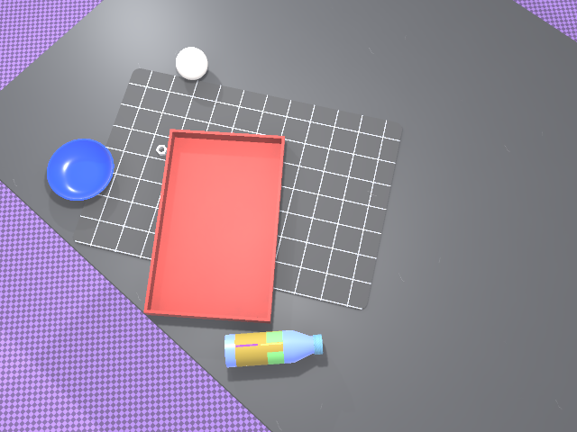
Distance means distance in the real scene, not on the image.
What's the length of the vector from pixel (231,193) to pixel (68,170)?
28 cm
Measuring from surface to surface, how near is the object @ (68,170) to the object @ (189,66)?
18 cm
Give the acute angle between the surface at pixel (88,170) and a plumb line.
90 deg
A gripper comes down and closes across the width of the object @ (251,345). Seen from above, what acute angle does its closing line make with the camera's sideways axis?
87 deg
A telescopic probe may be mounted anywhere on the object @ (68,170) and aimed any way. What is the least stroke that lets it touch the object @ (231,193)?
8 cm
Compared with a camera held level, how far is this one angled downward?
72 deg
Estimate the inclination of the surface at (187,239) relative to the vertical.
90 deg
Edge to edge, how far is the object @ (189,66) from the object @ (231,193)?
10 cm
